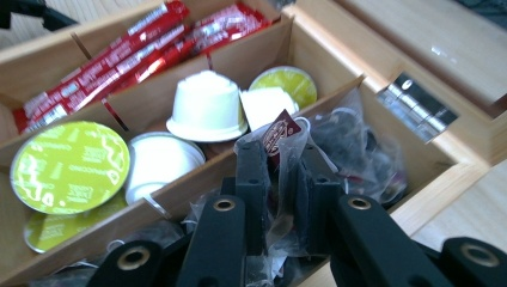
breadth of the cup at (x=206, y=121): 4 centimetres.
depth at the cup at (x=206, y=121): 15 centimetres.
